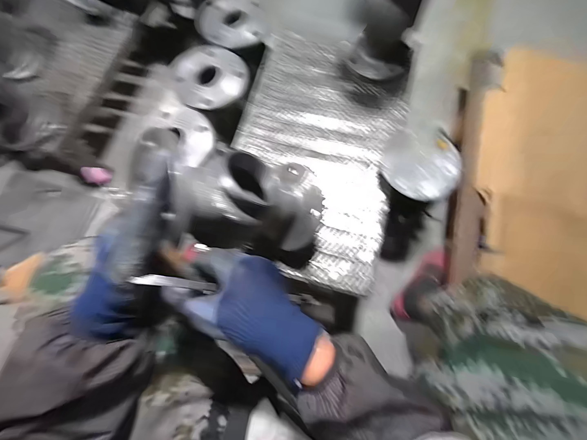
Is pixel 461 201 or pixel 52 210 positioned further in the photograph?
pixel 52 210

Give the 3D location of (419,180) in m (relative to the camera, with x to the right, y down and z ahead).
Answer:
(0.266, -0.084, 0.536)

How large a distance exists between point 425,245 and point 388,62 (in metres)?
0.512

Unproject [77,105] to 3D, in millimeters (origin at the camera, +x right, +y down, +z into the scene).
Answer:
(-585, -309, 687)

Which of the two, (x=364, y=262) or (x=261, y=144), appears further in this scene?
(x=261, y=144)

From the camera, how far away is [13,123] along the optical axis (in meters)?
0.655

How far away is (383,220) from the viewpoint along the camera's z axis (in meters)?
0.575

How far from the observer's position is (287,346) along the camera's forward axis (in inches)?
9.10

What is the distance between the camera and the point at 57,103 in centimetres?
69.6

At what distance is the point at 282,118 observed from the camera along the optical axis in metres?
0.652

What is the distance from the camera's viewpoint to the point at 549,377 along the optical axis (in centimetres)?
26.6

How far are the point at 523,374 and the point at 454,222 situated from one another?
1.361 ft

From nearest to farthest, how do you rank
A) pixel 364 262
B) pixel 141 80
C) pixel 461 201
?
pixel 364 262
pixel 461 201
pixel 141 80

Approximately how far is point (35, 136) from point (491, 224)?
1174mm

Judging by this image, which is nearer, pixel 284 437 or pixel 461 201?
pixel 284 437

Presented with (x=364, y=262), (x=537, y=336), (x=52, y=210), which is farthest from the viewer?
(x=52, y=210)

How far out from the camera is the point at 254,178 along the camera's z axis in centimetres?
40.2

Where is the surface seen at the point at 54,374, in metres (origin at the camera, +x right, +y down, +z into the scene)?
(-0.188, 0.122, 0.200)

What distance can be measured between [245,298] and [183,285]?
56 mm

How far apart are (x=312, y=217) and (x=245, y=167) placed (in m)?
0.159

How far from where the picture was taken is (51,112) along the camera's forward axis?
0.689m

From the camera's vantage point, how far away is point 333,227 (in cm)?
59.1

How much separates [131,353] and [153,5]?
106.3cm
